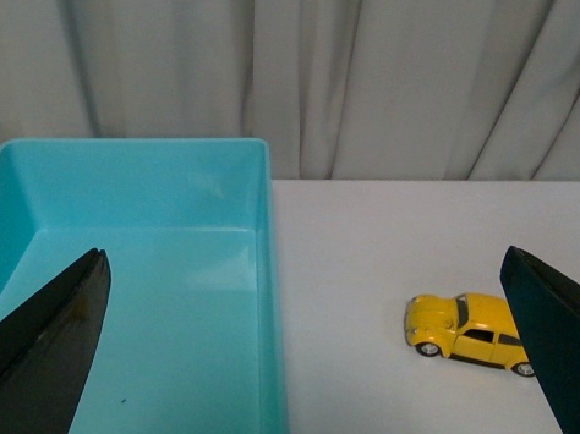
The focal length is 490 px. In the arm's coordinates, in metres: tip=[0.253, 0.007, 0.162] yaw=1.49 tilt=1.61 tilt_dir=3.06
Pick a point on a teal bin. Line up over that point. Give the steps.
Teal bin: pixel (146, 267)
Going straight down, the gripper lands: below the picture
Offset right in the picture ≈ -0.101 m
Offset up in the picture ≈ 0.264 m
Picture right, in the arm's axes = (cos(yaw), sin(yaw)) = (cos(1.49), sin(1.49)) = (0.081, 0.997)
Picture up, in the arm's axes = (-sin(yaw), cos(yaw)) = (-0.997, 0.081)
Move = offset right × picture right + offset up × picture up = -0.101 × (0.081, 0.997) + 0.264 × (-0.997, 0.081) = (-0.271, -0.079) m
Target = tip + move = (0.253, 0.007) + (-0.271, -0.079) = (-0.018, -0.072) m
Distance to move = √((-0.271)² + (-0.079)²) = 0.282 m
Already lined up (within 0.02 m)? 0.282 ≥ 0.02, so no
